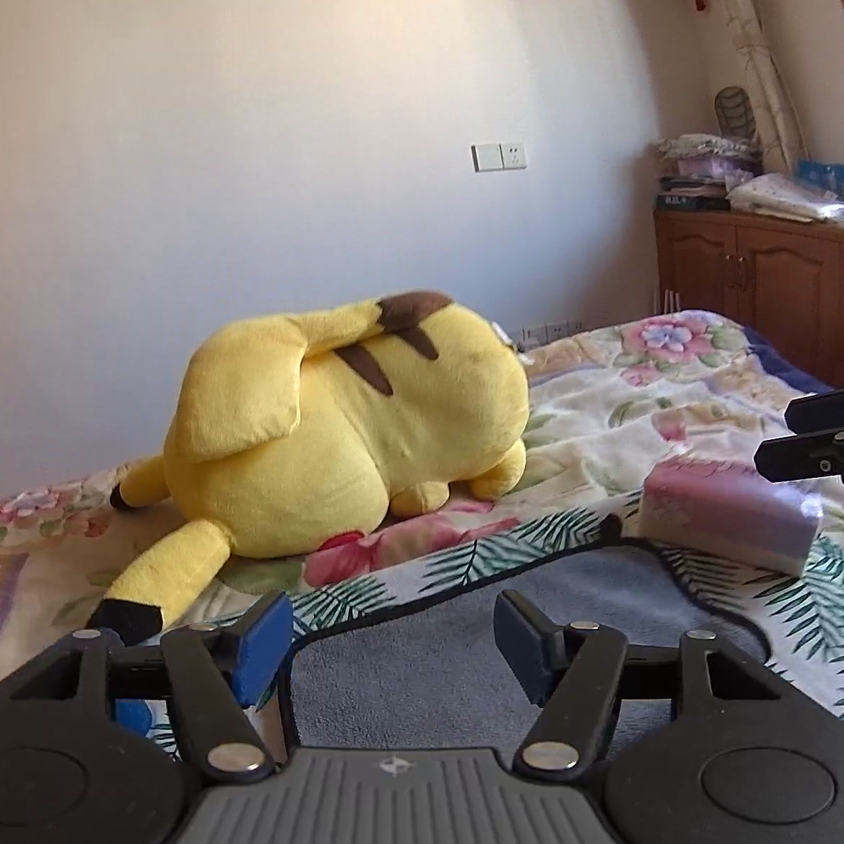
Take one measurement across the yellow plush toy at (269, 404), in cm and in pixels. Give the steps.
True span ≈ 22.7 cm
Edge pixels: (237, 322), (325, 542)
Span in pixels = √((325 − 237)² + (542 − 322)²) = 237 px
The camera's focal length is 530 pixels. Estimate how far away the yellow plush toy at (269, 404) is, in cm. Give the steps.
Depth = focal length × true span ÷ span in pixels = 530 × 22.7 ÷ 237 = 50.8 cm
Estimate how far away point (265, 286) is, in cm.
138.4
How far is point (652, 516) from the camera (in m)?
0.406
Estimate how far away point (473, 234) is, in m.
1.459
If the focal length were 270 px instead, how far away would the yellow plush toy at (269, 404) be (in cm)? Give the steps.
Depth = focal length × true span ÷ span in pixels = 270 × 22.7 ÷ 237 = 25.9 cm
